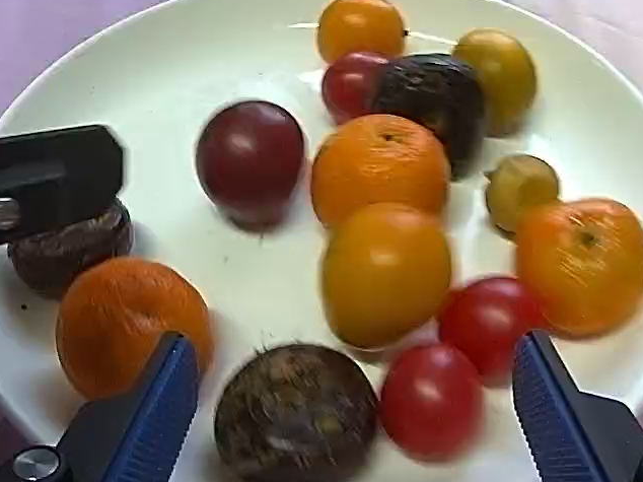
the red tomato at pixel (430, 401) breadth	2.6 cm.
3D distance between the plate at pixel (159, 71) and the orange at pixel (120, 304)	14.9 cm.
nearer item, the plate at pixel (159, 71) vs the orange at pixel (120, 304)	The orange.
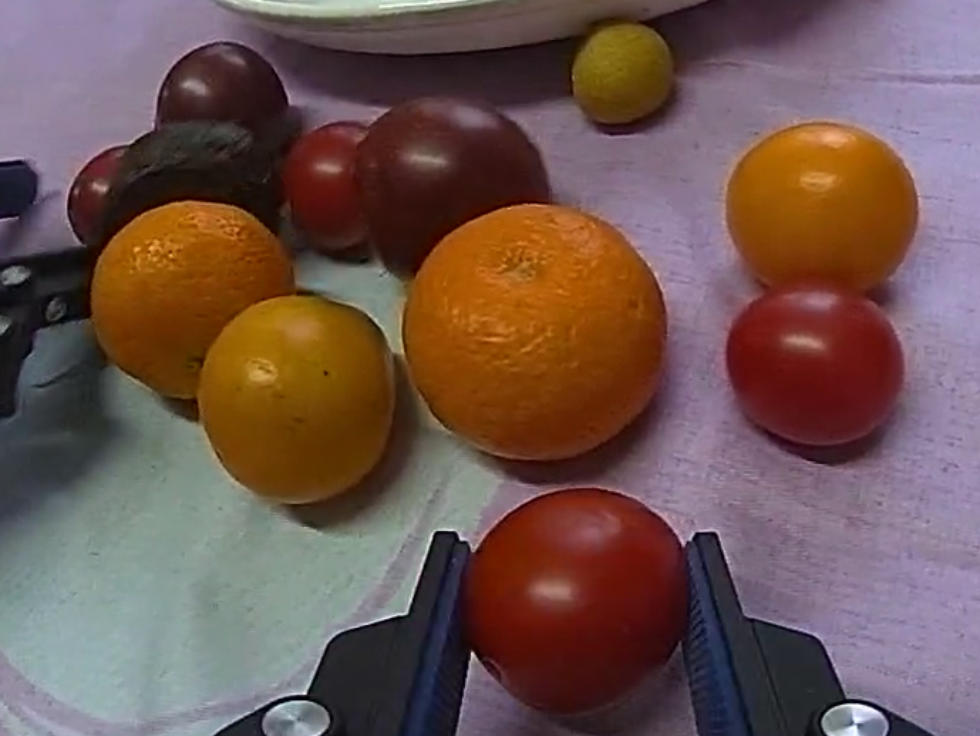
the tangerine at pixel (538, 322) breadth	4.4 cm.
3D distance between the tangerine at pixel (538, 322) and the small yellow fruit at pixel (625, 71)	9.2 cm.
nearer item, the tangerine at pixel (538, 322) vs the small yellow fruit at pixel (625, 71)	The tangerine.
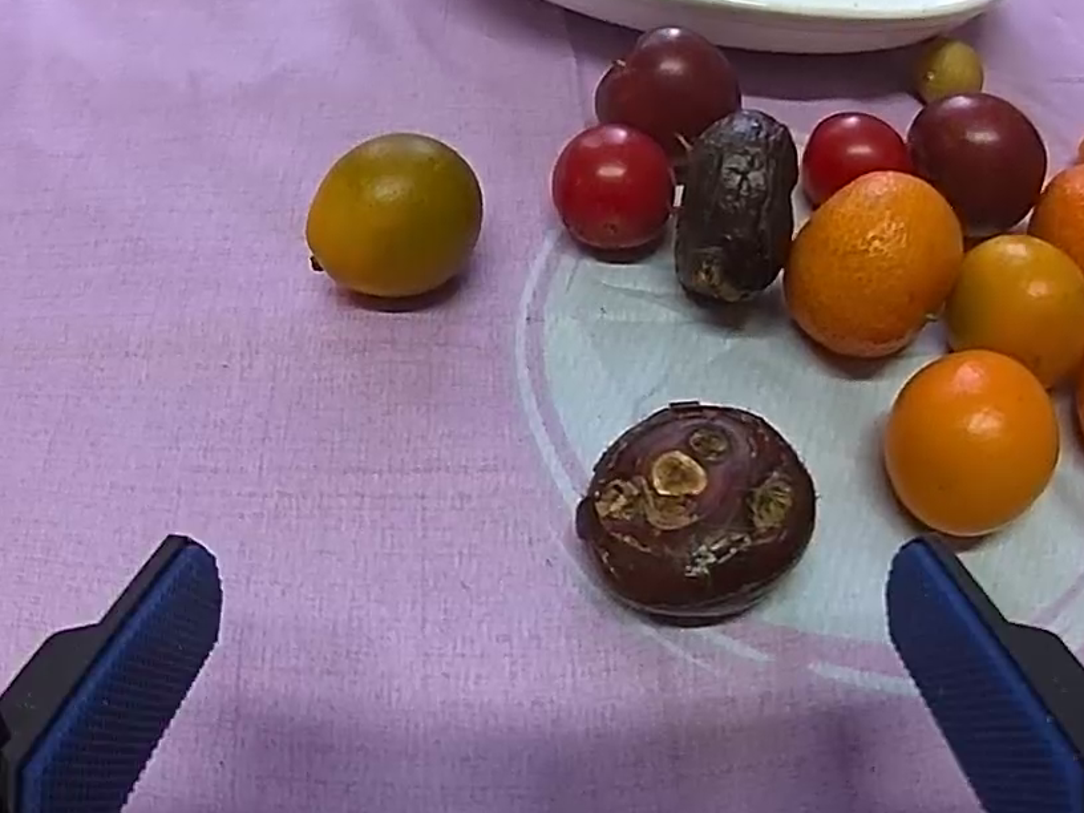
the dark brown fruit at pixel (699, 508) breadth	4.1 cm.
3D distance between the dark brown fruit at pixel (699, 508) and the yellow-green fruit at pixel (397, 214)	8.9 cm.
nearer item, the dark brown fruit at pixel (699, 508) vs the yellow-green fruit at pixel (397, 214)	The dark brown fruit.
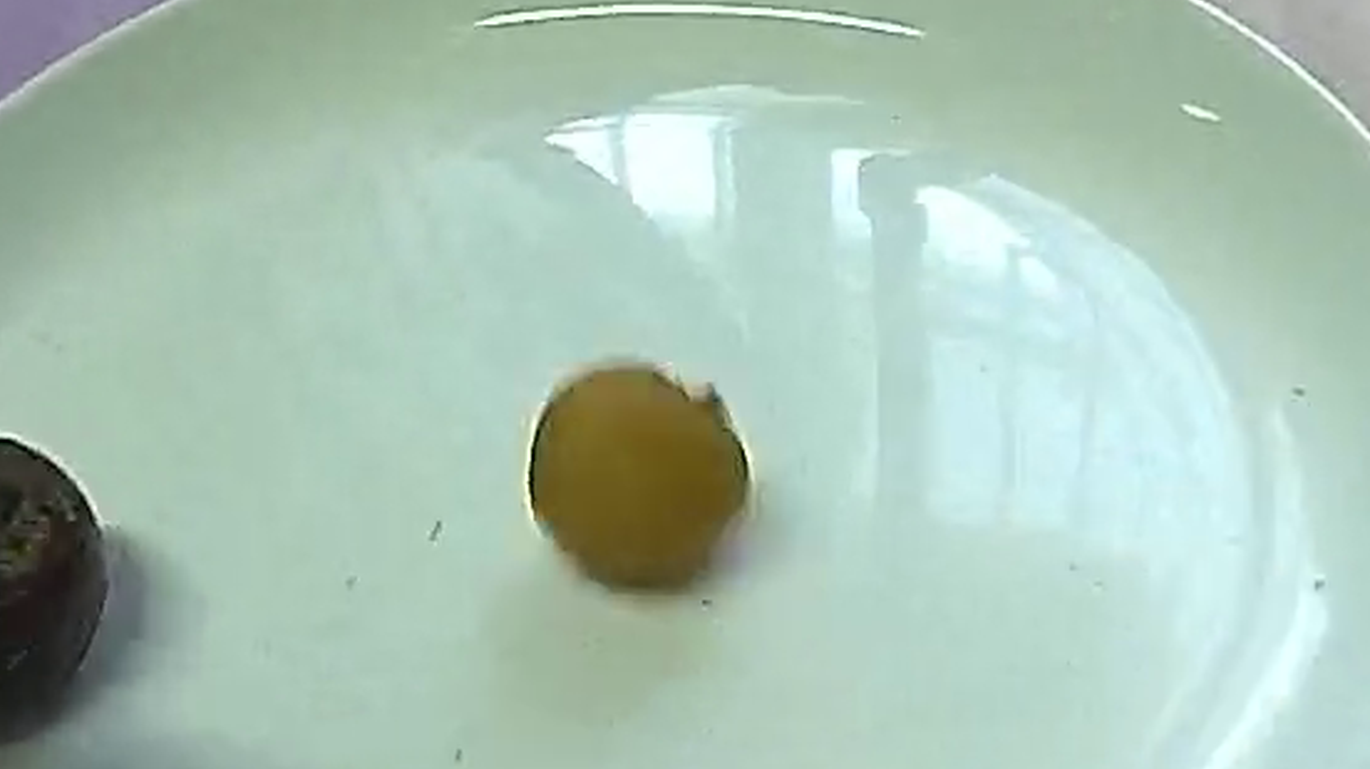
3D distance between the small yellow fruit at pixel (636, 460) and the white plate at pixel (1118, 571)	6.6 cm.
